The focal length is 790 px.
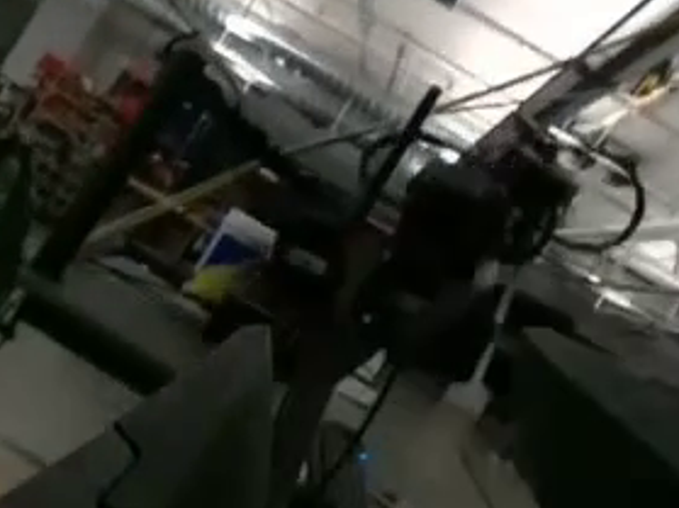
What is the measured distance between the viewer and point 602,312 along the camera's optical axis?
446.6 centimetres

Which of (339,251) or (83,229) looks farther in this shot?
(83,229)

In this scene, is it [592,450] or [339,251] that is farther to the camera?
[339,251]

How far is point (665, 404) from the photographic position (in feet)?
0.27

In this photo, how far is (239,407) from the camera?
0.263ft

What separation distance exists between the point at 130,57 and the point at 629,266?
3.08 metres

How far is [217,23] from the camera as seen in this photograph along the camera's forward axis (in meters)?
4.54

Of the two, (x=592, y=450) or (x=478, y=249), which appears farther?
(x=478, y=249)

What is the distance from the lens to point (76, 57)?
4.44m

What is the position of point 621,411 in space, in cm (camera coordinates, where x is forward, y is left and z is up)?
(7.8, -2.8, -1.5)

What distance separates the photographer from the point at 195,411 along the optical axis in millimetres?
78

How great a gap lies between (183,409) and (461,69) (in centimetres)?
438.5

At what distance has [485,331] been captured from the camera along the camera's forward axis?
1.544ft

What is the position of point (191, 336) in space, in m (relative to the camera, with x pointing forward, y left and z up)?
(1.240, 0.233, -0.129)

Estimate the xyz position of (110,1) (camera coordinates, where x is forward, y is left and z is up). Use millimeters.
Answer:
(4470, 1324, 1464)

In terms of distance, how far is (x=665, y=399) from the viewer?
0.272ft

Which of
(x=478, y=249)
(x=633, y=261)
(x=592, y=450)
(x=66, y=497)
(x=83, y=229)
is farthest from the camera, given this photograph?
(x=633, y=261)

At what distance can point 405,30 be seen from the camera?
4440 mm

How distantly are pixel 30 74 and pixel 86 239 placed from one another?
3698 mm

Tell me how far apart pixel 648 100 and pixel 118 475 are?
13.839 feet

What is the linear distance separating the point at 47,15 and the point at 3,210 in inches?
176.17

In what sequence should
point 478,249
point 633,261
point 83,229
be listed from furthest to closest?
point 633,261 → point 83,229 → point 478,249

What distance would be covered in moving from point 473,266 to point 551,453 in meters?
0.38
